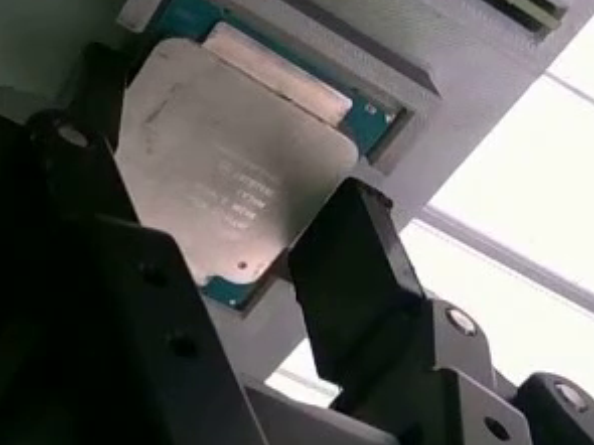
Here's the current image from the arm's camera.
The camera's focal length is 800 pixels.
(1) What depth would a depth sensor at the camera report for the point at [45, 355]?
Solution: Somewhere near 8.8 centimeters.
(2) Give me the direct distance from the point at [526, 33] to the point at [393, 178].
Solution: Roughly 4.6 centimeters.
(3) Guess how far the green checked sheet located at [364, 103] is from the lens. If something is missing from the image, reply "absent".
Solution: absent
